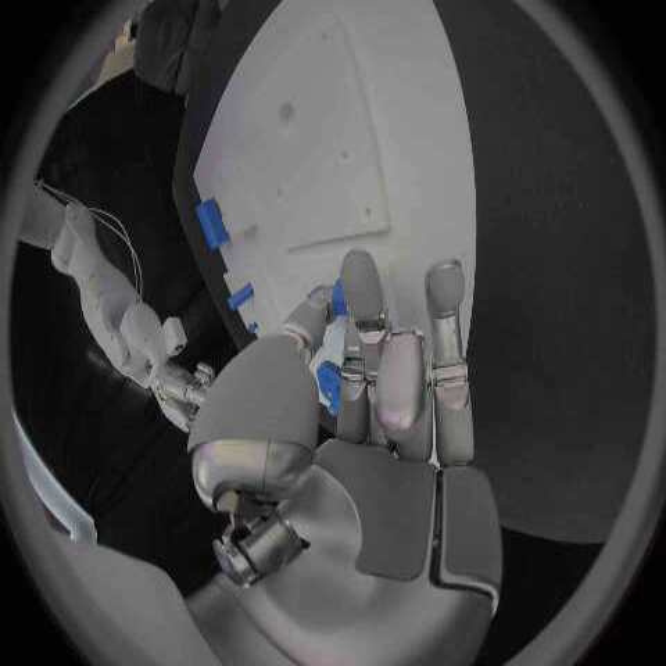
Say the depth of point (x=242, y=297). [millimeters]
=> 249 millimeters.
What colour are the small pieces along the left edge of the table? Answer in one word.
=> Blue
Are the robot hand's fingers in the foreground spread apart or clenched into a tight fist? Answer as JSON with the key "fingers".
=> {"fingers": "spread apart"}
Does the board at (x=347, y=124) sit beyond the 40 millimeters mark from the camera? (yes/no)
=> Yes.
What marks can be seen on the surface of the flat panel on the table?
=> It has a few small round spots or holes scattered across it.
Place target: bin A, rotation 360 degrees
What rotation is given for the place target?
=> The rotation given for the place target is 360 degrees.
